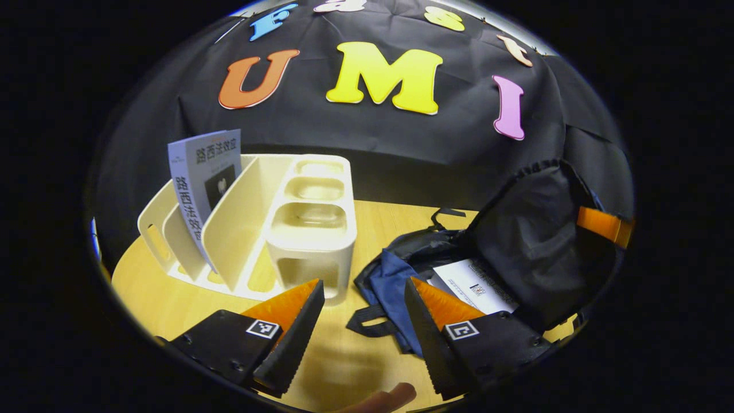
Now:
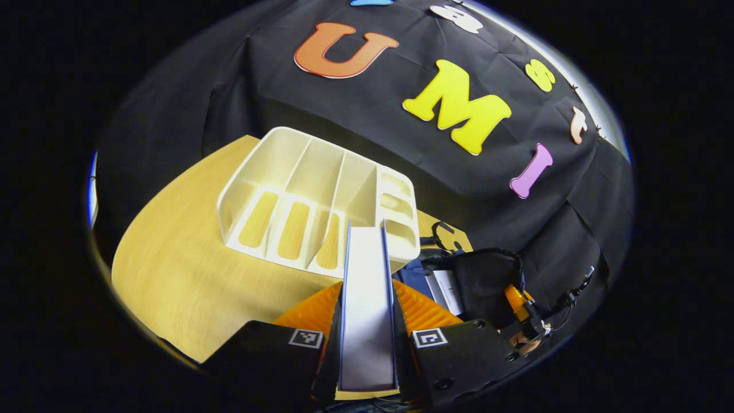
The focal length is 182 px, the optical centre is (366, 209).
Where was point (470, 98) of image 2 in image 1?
[390, 62]
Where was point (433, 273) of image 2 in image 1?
[437, 270]
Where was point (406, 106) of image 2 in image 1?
[332, 98]
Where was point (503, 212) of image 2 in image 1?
[512, 164]
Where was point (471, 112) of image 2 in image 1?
[399, 73]
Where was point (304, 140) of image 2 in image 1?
hidden
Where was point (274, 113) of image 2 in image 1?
hidden
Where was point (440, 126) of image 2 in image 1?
[376, 101]
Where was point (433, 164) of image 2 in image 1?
[393, 143]
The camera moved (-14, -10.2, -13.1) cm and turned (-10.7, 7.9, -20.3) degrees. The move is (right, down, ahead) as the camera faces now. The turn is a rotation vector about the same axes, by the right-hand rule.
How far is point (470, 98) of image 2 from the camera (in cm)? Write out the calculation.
In image 1: (390, 62)
Lens distortion: too large to triangulate
Depth by eye: about 43.3 cm
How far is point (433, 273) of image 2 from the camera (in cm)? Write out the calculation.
In image 1: (437, 270)
Lens distortion: too large to triangulate
Depth by eye: about 42.9 cm
